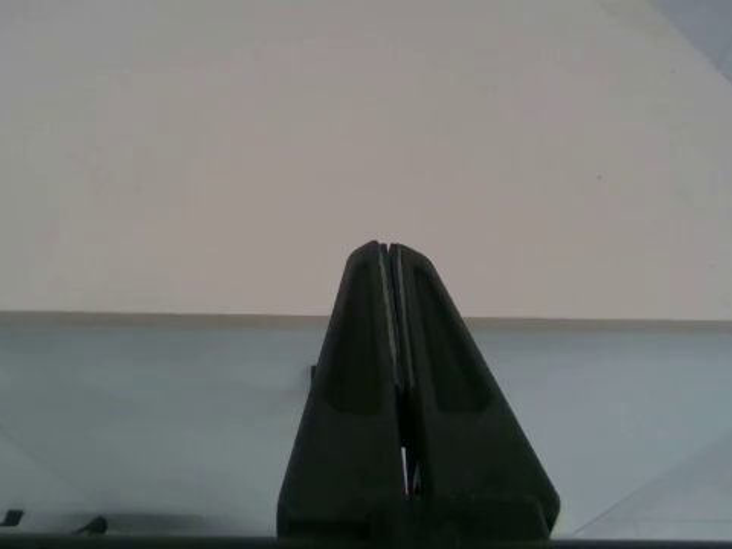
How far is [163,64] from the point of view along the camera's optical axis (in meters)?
0.58

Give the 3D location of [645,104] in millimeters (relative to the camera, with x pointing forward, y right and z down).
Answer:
(585, 325, -198)

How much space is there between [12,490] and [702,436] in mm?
940

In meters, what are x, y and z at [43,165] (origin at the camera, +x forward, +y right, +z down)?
(0.453, -0.303, -0.103)

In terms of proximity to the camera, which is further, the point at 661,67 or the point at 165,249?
the point at 661,67

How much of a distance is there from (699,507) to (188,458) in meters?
0.90

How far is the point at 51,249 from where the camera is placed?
38.9cm

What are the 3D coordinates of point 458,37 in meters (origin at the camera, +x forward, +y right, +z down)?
(0.676, 0.125, -0.323)

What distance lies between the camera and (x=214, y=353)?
15.78 inches

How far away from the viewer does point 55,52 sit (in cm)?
59.1

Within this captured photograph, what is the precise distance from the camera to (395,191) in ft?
1.50

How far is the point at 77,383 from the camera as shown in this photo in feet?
1.43

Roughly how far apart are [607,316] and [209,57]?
52.9cm

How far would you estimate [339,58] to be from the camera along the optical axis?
619mm

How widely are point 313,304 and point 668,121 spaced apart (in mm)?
465

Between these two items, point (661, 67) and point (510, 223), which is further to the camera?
point (661, 67)

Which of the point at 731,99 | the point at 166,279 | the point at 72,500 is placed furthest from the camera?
the point at 72,500

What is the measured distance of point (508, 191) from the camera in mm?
469

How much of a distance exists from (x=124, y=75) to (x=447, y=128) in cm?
37.5

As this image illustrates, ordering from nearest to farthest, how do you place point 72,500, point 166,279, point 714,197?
point 166,279, point 714,197, point 72,500

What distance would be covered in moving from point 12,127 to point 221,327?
13.31 inches

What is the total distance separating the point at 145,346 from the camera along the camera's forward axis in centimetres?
38.4
